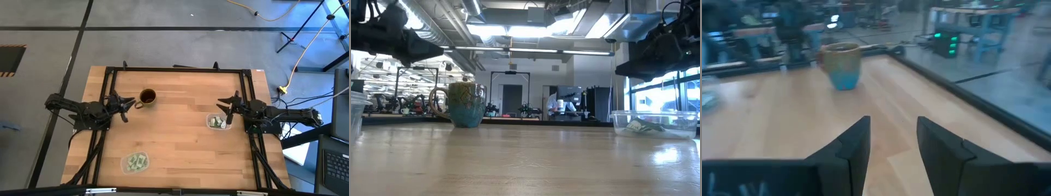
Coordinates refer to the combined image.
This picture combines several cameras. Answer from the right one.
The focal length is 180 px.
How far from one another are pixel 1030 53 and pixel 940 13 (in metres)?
1.70

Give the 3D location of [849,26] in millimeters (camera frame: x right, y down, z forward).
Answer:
(-640, -1733, 4243)

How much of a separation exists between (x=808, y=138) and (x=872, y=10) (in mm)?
4558

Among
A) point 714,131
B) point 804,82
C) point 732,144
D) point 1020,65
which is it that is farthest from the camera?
point 1020,65

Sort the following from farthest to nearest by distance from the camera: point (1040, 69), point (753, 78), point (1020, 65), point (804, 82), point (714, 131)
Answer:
point (1020, 65) > point (1040, 69) > point (753, 78) > point (804, 82) > point (714, 131)

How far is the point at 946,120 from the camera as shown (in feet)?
1.17

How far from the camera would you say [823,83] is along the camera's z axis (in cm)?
52.6

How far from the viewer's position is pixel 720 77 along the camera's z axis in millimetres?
589

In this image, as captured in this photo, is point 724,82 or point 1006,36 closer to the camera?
point 724,82

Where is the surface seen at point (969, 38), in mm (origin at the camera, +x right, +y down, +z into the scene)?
(1868, -1181, 3485)

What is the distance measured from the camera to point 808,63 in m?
0.68

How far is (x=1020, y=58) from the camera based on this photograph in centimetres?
306.5

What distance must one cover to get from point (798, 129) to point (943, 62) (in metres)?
3.19

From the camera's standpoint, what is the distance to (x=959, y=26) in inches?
128.26

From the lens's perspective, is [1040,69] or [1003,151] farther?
[1040,69]

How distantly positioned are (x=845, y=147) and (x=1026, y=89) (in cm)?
295.3

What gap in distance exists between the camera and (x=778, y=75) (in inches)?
23.26

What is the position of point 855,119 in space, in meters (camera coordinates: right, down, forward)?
(-0.044, 0.046, 0.367)

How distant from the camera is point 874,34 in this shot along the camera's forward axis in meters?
4.21

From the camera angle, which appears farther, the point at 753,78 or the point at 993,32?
the point at 993,32

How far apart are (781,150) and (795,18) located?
1.198 ft

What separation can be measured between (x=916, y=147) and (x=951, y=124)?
0.332ft

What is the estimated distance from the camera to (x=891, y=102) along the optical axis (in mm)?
425
